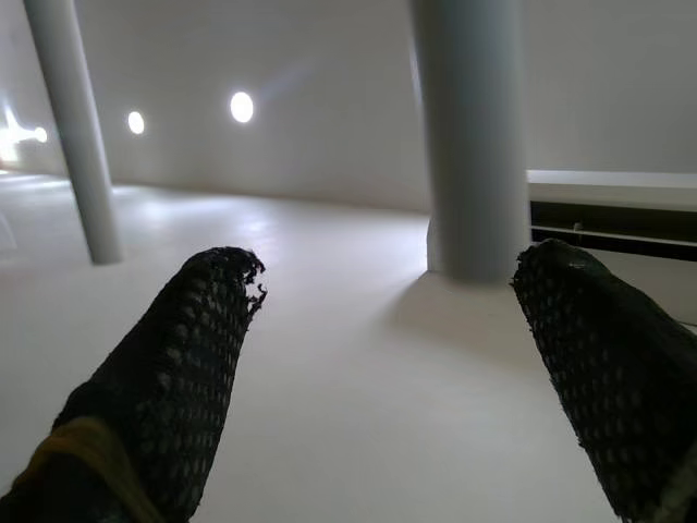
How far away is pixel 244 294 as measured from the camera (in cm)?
8.9

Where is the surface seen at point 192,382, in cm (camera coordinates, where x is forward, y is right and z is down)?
(6.6, -2.4, 1.9)

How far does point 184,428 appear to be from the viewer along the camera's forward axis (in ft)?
0.209

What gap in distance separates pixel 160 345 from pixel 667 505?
0.075 m

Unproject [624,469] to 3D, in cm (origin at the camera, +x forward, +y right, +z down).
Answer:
(6.5, 4.1, 3.1)

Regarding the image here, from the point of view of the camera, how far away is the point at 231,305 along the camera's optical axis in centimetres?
8.3

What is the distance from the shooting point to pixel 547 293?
0.084 metres

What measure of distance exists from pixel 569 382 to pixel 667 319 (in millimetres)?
20

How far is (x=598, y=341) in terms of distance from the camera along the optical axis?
70 millimetres

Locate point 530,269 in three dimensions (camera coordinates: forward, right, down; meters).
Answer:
(0.089, 0.037, 0.003)

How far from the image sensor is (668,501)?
0.061m

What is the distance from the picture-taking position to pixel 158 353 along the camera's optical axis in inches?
2.55

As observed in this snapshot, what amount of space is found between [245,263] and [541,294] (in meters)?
0.060

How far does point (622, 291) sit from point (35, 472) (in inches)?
3.63

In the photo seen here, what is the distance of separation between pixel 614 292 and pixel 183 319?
2.79 inches

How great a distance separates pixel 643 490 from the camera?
2.43 inches

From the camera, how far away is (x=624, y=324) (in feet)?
0.222
